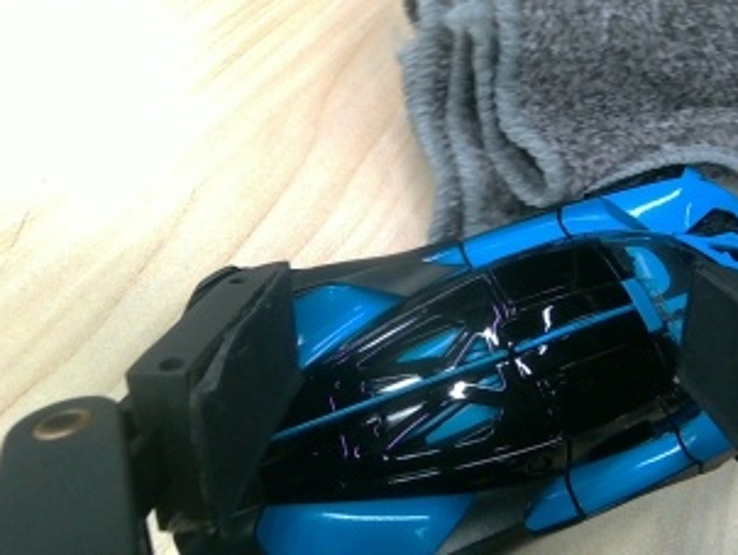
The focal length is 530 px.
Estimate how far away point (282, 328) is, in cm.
8.7
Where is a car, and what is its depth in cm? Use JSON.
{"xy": [494, 414], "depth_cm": 8.9}
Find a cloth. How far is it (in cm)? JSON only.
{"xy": [585, 72], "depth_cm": 13.9}
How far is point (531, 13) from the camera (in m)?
0.134
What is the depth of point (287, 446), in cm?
8.5
